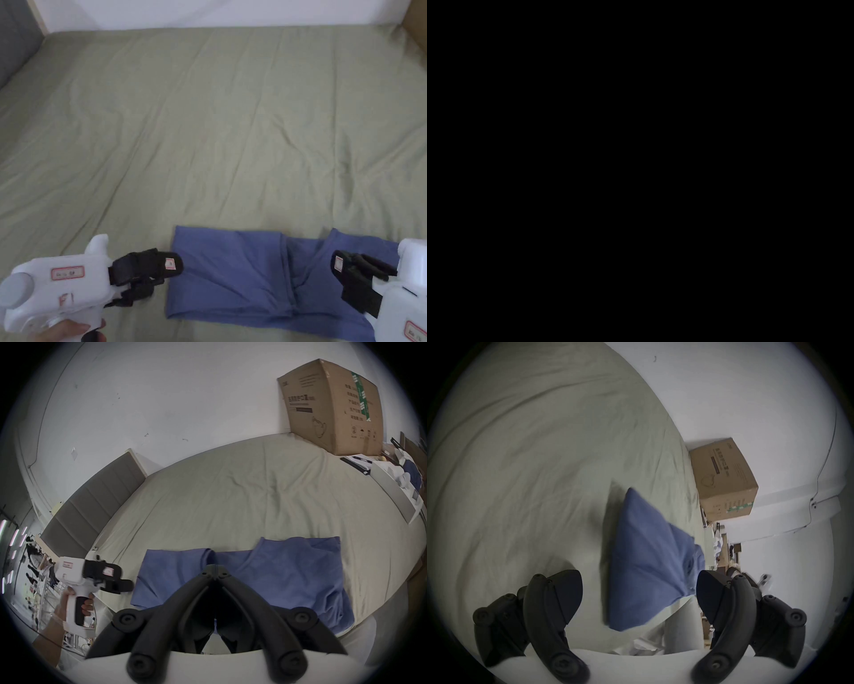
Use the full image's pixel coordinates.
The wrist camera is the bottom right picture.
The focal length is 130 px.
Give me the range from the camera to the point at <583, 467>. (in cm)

The point at <583, 467> sits about 12.6 cm away.

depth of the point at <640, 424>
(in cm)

It's 27.2 cm away.

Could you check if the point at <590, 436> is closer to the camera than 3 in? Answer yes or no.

no

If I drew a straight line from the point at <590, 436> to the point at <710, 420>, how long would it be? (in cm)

Approximately 117.2 cm.

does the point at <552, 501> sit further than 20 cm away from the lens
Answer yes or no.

no

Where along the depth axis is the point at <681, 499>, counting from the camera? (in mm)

The point at <681, 499> sits about 427 mm away.

